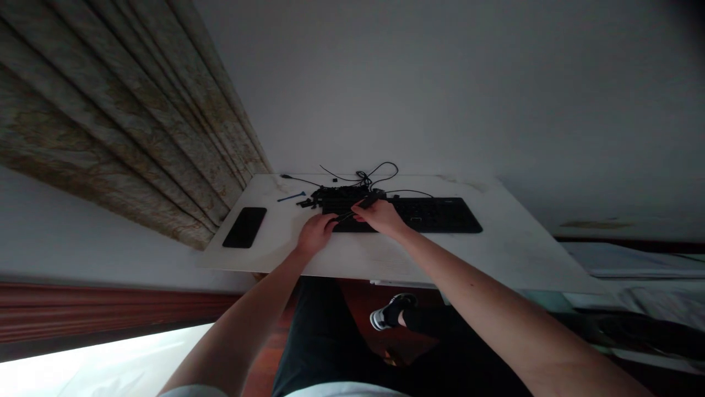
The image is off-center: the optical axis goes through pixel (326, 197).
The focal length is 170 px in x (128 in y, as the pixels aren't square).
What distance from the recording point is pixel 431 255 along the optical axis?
26.9cm

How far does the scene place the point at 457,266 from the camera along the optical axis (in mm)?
253

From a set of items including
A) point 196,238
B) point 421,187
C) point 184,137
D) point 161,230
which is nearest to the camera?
point 184,137

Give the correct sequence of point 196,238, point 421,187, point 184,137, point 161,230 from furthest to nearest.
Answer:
point 421,187 > point 196,238 > point 161,230 > point 184,137

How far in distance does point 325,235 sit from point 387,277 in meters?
0.19

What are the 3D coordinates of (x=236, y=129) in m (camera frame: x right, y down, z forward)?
(-0.246, -0.248, 0.471)

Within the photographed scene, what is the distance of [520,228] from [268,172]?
0.78m

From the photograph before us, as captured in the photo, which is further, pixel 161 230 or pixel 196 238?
pixel 196 238

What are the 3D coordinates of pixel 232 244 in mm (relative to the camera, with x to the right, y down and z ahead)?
(-246, 162, 454)

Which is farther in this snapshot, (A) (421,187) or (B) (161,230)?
(A) (421,187)

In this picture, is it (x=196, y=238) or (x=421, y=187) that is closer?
(x=196, y=238)

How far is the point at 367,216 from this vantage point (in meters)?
0.36

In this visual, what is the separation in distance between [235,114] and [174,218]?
35.8 cm

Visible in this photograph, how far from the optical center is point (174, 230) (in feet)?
1.30

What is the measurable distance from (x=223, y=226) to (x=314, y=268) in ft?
1.00

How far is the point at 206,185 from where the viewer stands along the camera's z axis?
41.9 cm

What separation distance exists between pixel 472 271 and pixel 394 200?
1.041ft

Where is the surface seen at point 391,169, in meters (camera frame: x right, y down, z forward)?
(0.233, -0.132, 0.608)

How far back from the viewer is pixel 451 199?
51.4 cm

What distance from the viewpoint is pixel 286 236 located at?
0.48 metres

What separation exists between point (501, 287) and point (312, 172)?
0.58m

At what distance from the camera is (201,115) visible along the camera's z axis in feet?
1.20

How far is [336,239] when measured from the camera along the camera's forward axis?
0.46 meters
